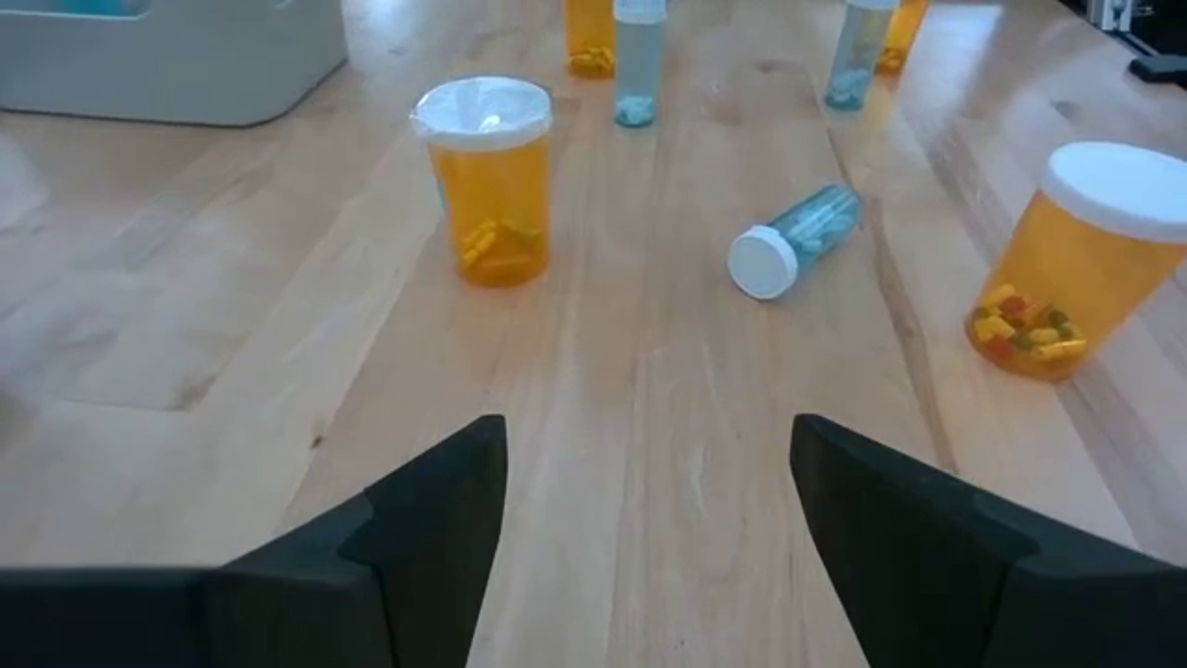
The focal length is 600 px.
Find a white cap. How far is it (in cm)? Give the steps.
Position in the image: (485, 112)
Endpoints: (412, 114), (551, 114)
Apparent size = 551 − 412 = 139 px
Physical size ≈ 4.6 cm
Depth = focal length × physical size ÷ apparent size = 600 × 4.6 ÷ 139 = 19.9 cm
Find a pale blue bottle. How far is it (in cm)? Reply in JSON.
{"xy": [867, 28], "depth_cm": 32.1}
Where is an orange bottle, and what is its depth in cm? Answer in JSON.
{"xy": [1095, 253], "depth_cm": 17.0}
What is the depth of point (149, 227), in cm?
26.3
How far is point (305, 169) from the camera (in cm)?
29.8
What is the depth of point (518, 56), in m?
0.406
